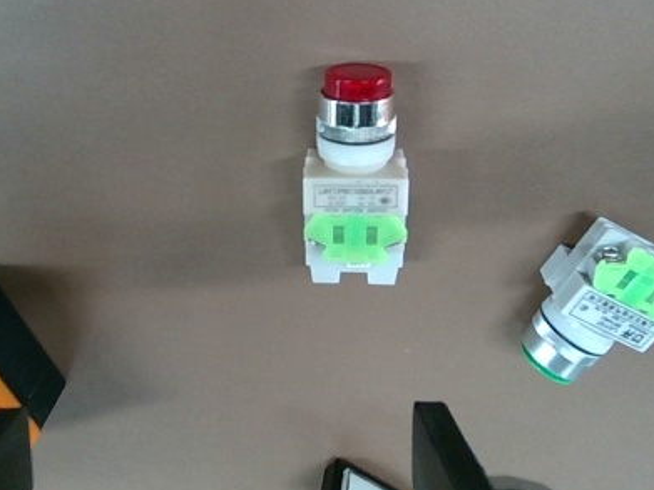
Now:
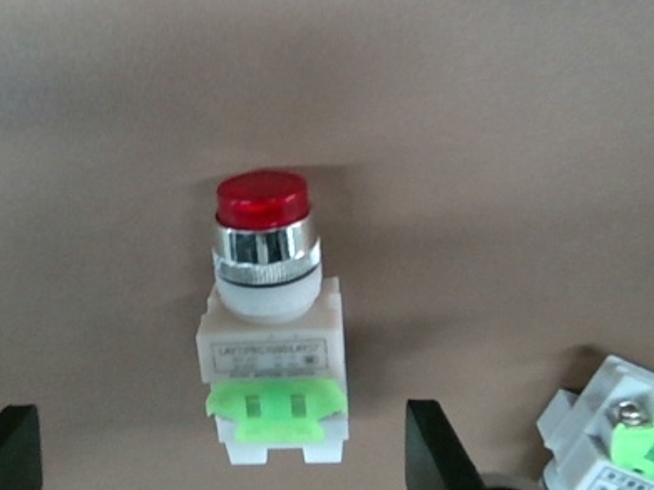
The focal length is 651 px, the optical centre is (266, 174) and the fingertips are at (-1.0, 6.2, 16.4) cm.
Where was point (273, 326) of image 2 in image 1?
[359, 176]
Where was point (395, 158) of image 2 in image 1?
[456, 59]
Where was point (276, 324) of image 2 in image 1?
[361, 174]
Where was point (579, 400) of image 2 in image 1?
[573, 250]
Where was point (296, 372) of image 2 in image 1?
[374, 209]
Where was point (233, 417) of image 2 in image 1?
[323, 242]
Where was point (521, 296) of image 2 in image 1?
[538, 171]
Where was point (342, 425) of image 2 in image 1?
[399, 255]
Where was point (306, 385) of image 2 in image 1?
[380, 220]
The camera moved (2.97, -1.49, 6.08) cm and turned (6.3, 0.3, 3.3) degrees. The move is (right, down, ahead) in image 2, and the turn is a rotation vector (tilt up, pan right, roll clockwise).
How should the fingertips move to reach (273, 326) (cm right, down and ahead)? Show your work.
Match in image 1: (359, 176)
Lens distortion: small
Corrected for the turn = (359, 176) rotated by (-6.3, -0.3, -3.3) degrees = (358, 243)
Shift in x = 358 − 273 = 85 px
Pixels from centre = 358 − 266 = 92 px
Depth = (focal length × move right − pixels from centre × move ahead) ÷ shift = (651 × 2.97 − 92 × 6.08) ÷ 85 = (1933.47 − 559.36) ÷ 85 = 1374.11 ÷ 85 = 16.2 cm
Right of the camera = (x − centre x) × depth ÷ focal length = (273 − 266) × 16.2 ÷ 651 = 0.2 cm
Down from the camera = (y − centre y) × depth ÷ focal length = (326 − 174) × 16.2 ÷ 651 = 3.8 cm
Offset = (right, down, depth) − fingertips = (0.2, 3.8, 16.2) − (-1.0, 6.2, 16.4) = (1.2, -2.4, -0.2) cm
Would closing now pinch that exact spot? no
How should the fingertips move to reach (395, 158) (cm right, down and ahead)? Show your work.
Match in image 1: (456, 59)
Lens distortion: small
Corrected for the turn = (456, 59) rotated by (-6.3, -0.3, -3.3) degrees = (445, 121)
Shift in x = 445 − 395 = 50 px
Pixels from centre = 445 − 266 = 179 px
Depth = (focal length × move right − pixels from centre × move ahead) ÷ shift = (651 × 2.97 − 179 × 6.08) ÷ 50 = (1933.47 − 1088.32) ÷ 50 = 845.15 ÷ 50 = 16.9 cm
Right of the camera = (x − centre x) × depth ÷ focal length = (395 − 266) × 16.9 ÷ 651 = 3.3 cm
Down from the camera = (y − centre y) × depth ÷ focal length = (158 − 174) × 16.9 ÷ 651 = -0.4 cm
Offset = (right, down, depth) − fingertips = (3.3, -0.4, 16.9) − (-1.0, 6.2, 16.4) = (4.3, -6.6, 0.5) cm
Would closing now pinch that exact spot? no
